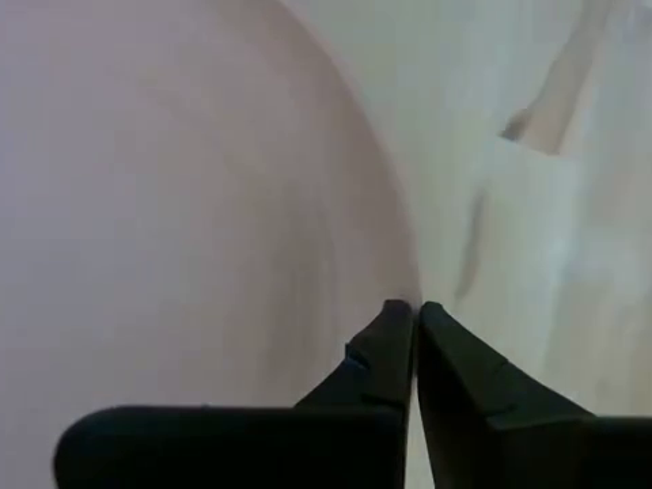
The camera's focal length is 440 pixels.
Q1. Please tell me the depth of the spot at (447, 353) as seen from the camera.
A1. 74 mm or so.

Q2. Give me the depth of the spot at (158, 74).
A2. About 134 mm from the camera.

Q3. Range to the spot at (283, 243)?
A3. Approximately 142 mm.

